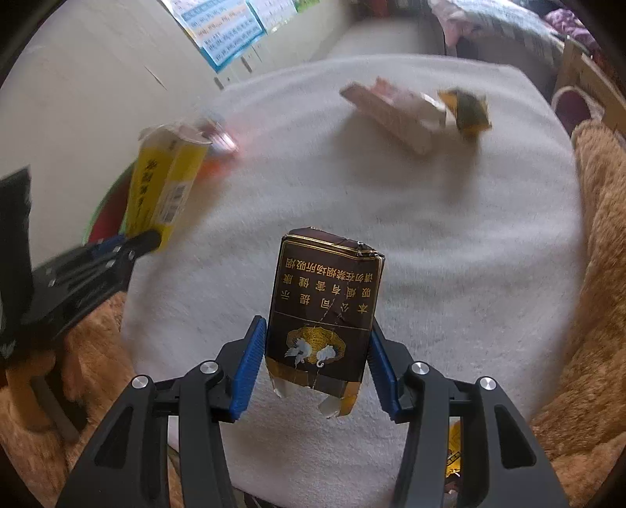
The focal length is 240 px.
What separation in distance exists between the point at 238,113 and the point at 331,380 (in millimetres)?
351

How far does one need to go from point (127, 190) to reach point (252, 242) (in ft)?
1.286

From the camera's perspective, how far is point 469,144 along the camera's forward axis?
165mm

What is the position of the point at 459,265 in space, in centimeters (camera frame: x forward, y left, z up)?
(14.2, -10.0, -0.1)

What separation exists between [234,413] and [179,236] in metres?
0.230

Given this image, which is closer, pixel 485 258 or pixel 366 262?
pixel 366 262

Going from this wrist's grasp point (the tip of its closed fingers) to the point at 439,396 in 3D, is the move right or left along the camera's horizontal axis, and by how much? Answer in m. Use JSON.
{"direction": "right", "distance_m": 0.038}

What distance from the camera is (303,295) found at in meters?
0.107

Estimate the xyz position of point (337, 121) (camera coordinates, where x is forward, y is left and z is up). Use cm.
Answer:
(21.9, -2.6, 14.9)

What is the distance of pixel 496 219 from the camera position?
0.140m

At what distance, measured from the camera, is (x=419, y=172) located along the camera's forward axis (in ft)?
0.567

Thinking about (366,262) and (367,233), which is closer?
(366,262)

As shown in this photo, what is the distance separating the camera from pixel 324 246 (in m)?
0.109

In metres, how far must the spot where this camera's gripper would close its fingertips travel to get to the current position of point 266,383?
0.068

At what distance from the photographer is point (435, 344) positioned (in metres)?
0.132

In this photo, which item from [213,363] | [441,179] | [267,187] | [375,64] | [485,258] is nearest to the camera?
[213,363]

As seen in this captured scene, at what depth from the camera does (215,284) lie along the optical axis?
0.655ft

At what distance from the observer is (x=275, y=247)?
7.55 inches

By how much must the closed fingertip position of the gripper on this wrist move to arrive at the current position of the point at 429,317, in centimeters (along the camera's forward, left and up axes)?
(1.0, -7.3, 0.2)

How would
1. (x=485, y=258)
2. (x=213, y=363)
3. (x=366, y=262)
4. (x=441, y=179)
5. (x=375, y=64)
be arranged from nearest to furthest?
(x=213, y=363) < (x=366, y=262) < (x=485, y=258) < (x=441, y=179) < (x=375, y=64)

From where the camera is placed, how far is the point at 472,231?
14.5cm

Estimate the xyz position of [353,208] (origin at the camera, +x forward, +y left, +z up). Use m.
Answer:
(0.181, -0.031, 0.043)

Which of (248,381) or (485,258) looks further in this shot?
(485,258)

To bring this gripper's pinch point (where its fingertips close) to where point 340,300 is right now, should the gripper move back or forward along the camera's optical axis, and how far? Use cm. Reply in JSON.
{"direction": "back", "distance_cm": 2.5}

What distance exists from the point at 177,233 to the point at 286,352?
0.212m

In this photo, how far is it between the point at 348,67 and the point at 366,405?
387 millimetres

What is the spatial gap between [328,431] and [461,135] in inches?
10.62
